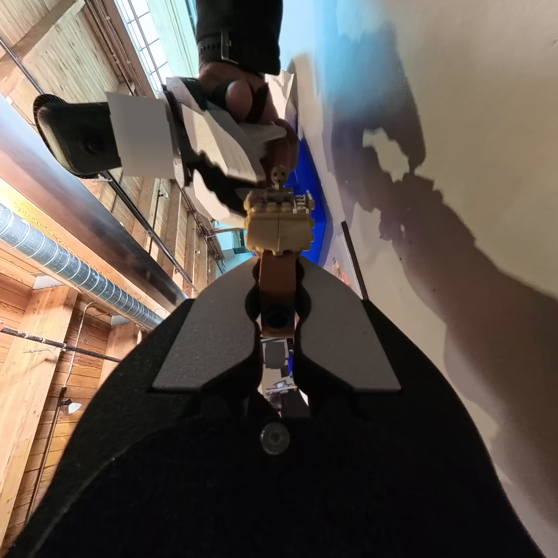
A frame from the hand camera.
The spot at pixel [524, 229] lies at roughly 0.08 m from the camera.
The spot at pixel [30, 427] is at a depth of 1.96 m.
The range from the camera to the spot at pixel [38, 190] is 1.99 m.
